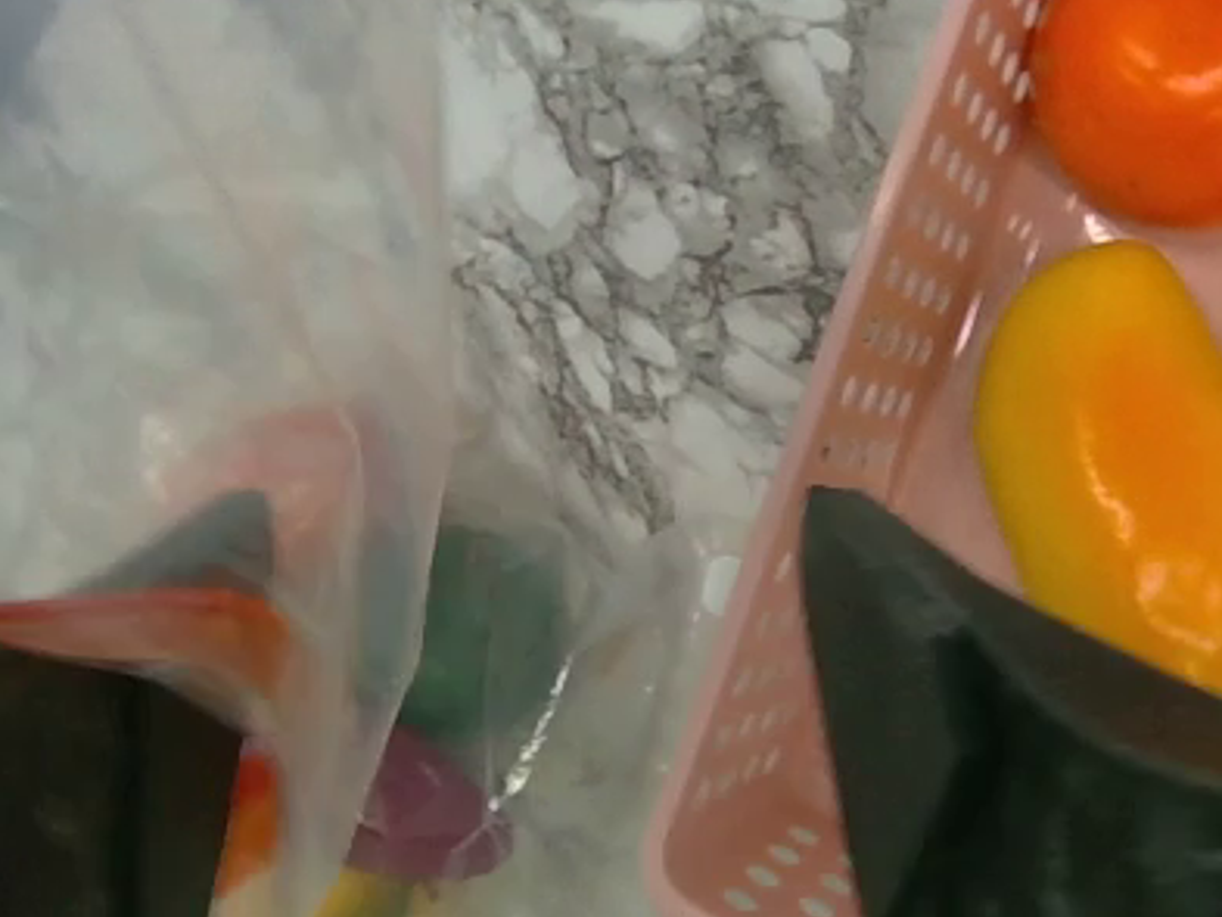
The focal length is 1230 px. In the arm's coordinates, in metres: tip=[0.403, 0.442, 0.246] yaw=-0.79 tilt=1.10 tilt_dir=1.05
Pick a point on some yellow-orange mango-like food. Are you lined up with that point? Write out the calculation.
Yellow-orange mango-like food: pixel (1158, 514)
Spot straight below the gripper: (922, 528)
Offset right in the picture ≈ 0.063 m
Offset up in the picture ≈ 0.001 m
Picture right, in the arm's axes = (cos(yaw), sin(yaw)) = (cos(-0.79), sin(-0.79)) = (0.704, -0.710)
Picture up, in the arm's axes = (-sin(yaw), cos(yaw)) = (0.710, 0.704)
Move = offset right · picture right + offset up · picture up = 0.063 · (0.704, -0.710) + 0.001 · (0.710, 0.704) = (0.045, -0.044) m
New position = tip + move = (0.403, 0.442) + (0.045, -0.044) = (0.448, 0.398) m
Length of the move = √(0.045² + (-0.044)²) = 0.063 m
Lined up (within 0.02 m)? 0.063 ≥ 0.02, so no
